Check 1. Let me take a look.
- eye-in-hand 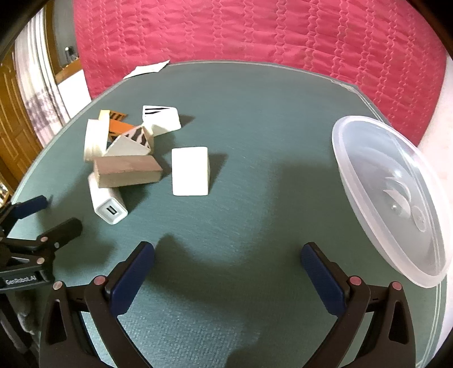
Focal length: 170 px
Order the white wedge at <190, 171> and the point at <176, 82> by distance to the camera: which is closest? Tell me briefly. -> The white wedge at <190, 171>, I think.
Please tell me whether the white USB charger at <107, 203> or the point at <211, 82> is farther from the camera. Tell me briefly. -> The point at <211, 82>, by depth.
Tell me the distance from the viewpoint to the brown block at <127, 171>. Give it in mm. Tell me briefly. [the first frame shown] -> It's about 121 mm away.
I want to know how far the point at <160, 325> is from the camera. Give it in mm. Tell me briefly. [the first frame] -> I'd say 83 mm.
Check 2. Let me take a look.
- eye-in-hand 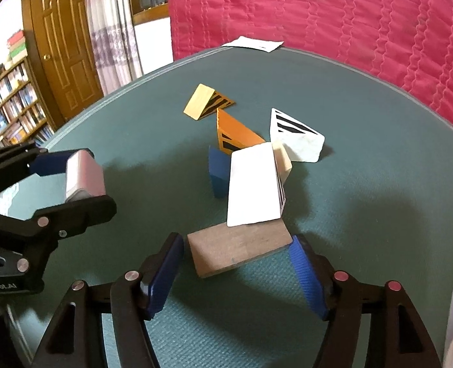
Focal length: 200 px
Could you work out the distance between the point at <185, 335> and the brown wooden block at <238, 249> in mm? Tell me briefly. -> Around 63 mm.
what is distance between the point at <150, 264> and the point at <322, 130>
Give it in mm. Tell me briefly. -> It's about 204 mm.
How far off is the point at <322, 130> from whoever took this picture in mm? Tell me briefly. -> The camera is 195 mm from the point at <322, 130>.
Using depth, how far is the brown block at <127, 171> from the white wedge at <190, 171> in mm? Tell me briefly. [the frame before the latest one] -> Roughly 52 mm.
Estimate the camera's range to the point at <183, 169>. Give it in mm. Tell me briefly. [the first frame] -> It's 137 mm away.
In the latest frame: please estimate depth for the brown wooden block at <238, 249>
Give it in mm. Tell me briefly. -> Maybe 111 mm.
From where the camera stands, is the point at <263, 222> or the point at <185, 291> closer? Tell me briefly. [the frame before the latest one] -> Pretty sure it's the point at <185, 291>.
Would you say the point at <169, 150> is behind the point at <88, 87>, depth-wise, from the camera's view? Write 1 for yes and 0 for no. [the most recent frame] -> 0
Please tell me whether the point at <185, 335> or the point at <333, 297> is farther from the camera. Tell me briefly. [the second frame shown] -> The point at <185, 335>.
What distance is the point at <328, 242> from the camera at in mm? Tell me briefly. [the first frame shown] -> About 114 mm.
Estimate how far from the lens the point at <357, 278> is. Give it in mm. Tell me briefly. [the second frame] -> That's 99 mm.
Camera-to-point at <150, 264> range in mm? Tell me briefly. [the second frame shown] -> The depth is 82 mm.
